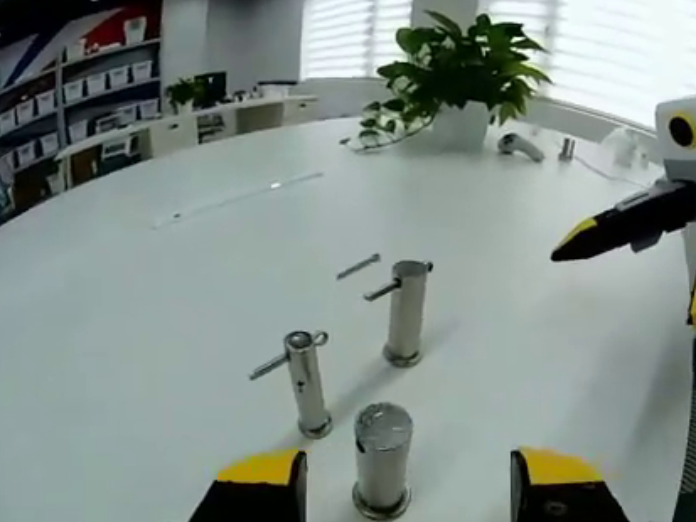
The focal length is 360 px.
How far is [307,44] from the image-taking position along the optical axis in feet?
12.132

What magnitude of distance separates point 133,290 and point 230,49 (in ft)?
18.577

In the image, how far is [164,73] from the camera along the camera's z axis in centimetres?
405.4

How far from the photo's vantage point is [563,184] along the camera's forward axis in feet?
2.040

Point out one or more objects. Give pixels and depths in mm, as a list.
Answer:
- short bare silver metal pin (385,460): 104 mm

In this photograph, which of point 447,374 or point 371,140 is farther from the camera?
point 371,140

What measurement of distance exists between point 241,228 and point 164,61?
17.037 ft

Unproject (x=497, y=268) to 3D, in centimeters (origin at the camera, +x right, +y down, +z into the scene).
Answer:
(14.3, 0.6, 32.1)

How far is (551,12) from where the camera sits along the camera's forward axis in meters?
1.726

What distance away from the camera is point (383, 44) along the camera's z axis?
295.1 cm

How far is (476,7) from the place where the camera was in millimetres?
2113

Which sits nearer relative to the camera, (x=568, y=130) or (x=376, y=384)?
(x=376, y=384)

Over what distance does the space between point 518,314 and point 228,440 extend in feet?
0.748

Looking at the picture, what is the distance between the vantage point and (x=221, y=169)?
0.680m

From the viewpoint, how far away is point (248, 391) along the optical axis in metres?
0.202

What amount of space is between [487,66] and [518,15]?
6.591ft

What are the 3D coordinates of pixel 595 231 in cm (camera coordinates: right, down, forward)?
(18.7, -2.8, 22.5)

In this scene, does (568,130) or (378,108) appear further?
(568,130)
